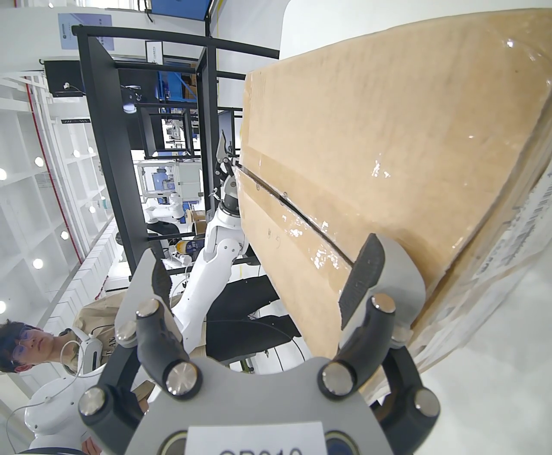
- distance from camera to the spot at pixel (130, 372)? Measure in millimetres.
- 69 millimetres.
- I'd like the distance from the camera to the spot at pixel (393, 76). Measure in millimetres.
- 87 millimetres.
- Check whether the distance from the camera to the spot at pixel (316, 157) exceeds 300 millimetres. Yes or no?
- No.
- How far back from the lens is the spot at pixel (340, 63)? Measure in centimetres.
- 11.4 centimetres.
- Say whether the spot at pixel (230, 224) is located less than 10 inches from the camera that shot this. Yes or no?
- No.
